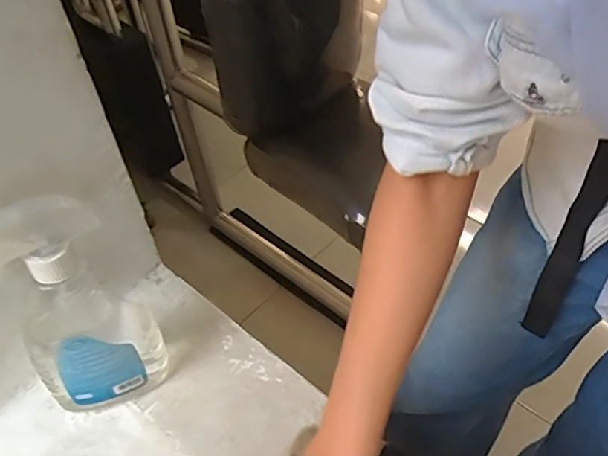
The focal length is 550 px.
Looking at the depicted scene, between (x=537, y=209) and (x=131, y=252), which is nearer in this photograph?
(x=537, y=209)

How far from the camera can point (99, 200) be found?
486mm

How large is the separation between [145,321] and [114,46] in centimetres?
109.6

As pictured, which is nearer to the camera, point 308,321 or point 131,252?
point 131,252

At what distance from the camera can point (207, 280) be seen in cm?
154.5

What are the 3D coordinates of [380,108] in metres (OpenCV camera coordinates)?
(0.047, -0.073, 0.339)

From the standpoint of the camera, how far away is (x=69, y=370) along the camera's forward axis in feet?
1.420

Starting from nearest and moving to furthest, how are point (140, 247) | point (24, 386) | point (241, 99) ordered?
point (24, 386), point (140, 247), point (241, 99)

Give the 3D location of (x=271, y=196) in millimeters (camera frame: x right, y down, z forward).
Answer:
(-97, -94, 1673)

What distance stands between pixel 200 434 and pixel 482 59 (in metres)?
0.370

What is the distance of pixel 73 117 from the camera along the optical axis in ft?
1.454

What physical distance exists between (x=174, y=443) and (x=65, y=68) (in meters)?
0.311

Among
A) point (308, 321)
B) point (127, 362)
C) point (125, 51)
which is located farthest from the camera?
point (125, 51)

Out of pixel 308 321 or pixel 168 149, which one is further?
pixel 168 149

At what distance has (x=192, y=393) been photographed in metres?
0.494

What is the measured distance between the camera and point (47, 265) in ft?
1.193

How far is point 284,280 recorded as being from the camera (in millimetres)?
1343

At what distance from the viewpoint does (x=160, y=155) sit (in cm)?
169.1

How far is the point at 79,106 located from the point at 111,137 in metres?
0.040

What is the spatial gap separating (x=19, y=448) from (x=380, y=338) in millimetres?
342

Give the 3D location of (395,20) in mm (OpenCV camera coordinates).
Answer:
(49, -111, 297)

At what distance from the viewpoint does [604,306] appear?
0.431 meters

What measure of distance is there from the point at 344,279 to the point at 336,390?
100.5 centimetres
